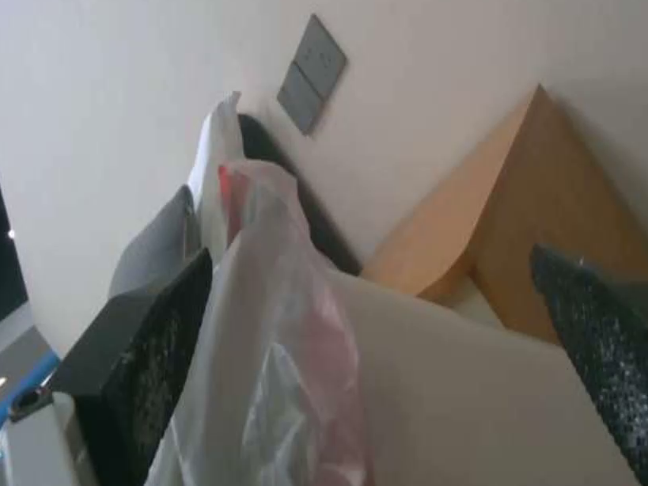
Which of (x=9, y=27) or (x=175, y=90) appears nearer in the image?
(x=175, y=90)

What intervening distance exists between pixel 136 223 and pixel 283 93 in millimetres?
956

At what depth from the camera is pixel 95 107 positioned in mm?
1306

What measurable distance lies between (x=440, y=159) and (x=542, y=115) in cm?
19.5

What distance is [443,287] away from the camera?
1.108 ft

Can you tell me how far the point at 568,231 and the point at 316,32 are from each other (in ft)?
1.632

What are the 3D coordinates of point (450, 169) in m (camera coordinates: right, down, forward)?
(0.223, -0.097, 0.670)

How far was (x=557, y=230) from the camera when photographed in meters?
0.413

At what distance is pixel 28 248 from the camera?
2.606 metres

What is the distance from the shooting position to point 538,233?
0.393 meters

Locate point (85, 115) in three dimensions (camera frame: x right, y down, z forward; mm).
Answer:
(-838, -337, 1368)

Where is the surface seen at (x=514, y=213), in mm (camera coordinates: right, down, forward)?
(194, -23, 383)

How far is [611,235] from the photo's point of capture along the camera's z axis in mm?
473

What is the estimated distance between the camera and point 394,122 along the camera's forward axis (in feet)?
2.281

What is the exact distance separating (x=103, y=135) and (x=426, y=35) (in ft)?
3.951

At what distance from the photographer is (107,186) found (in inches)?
59.67

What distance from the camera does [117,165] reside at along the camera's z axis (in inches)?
54.67

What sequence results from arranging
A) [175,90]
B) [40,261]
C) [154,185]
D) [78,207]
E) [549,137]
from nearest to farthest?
[549,137] < [175,90] < [154,185] < [78,207] < [40,261]

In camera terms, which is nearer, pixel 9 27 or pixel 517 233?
pixel 517 233

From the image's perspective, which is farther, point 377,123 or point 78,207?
point 78,207

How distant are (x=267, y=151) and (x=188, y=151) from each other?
0.315 meters

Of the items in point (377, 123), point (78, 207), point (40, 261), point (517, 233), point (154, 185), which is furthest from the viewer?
point (40, 261)

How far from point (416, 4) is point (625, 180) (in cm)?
35.7
